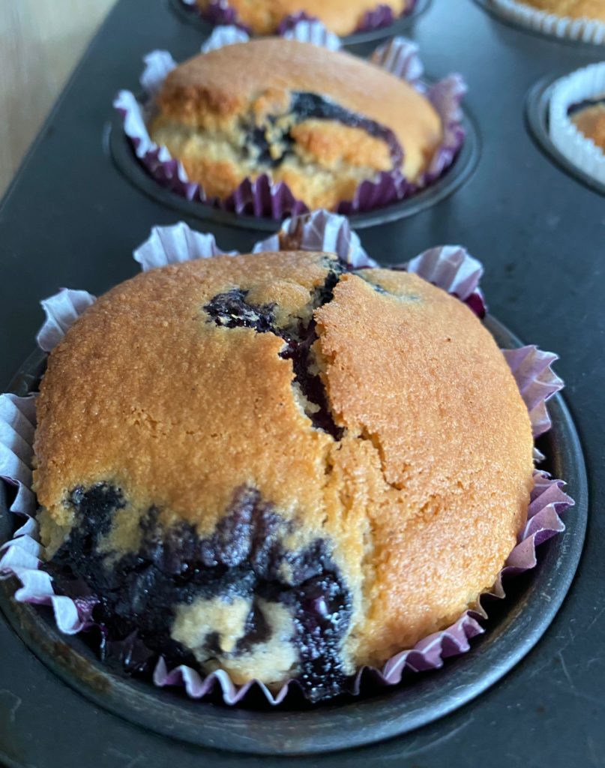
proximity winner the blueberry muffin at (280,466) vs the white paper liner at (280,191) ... blueberry muffin
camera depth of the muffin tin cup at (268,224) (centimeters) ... 22
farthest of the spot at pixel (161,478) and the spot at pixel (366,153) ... spot at pixel (366,153)
